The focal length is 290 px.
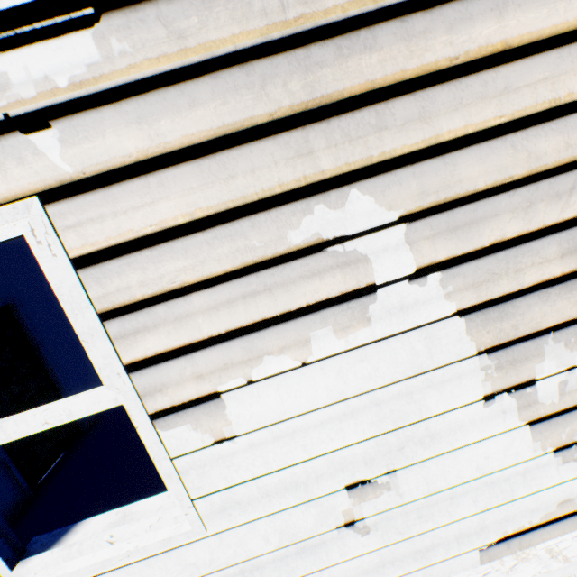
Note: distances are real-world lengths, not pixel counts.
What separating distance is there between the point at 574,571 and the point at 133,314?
2642 millimetres

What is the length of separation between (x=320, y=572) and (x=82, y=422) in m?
4.61

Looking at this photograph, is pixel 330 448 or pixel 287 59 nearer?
pixel 287 59

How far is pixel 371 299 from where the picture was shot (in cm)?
121

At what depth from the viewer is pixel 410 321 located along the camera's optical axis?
49.2 inches

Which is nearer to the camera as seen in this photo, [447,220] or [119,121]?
[119,121]

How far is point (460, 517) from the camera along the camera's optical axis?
1.54m

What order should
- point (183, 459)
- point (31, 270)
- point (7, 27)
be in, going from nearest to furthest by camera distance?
point (7, 27), point (183, 459), point (31, 270)

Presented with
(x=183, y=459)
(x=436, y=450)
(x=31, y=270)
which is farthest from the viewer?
(x=31, y=270)

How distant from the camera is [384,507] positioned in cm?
147

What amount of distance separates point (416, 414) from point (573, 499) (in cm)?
116

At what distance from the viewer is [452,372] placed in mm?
1331

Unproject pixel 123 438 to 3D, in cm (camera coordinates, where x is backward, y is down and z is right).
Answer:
(-405, 211, -232)

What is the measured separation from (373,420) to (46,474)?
185 inches

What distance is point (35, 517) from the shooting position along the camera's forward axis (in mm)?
3139

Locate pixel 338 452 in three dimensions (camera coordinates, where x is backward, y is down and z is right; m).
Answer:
(-1.36, 0.77, 0.24)

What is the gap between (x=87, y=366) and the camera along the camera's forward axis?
506 cm

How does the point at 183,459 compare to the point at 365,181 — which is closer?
the point at 365,181

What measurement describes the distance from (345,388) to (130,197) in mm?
1150

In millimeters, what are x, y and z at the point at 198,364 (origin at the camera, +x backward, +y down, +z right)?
(-1189, 314, -370)

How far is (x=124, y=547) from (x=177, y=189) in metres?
1.66

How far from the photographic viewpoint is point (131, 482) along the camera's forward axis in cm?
320

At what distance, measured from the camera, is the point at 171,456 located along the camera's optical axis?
1.27 meters
